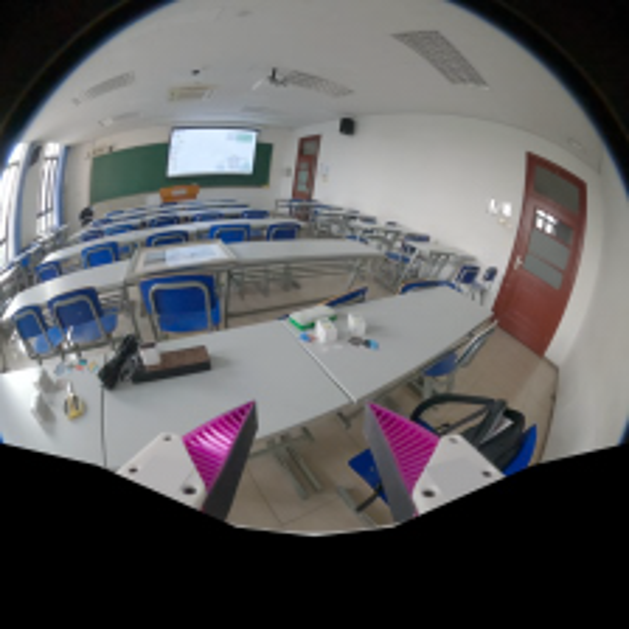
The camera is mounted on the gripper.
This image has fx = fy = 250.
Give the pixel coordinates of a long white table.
(268,372)
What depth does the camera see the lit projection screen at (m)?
Approximately 5.252 metres.
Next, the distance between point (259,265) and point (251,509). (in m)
roughly 1.284 metres
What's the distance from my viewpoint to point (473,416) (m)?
The camera is 0.607 metres from point (473,416).
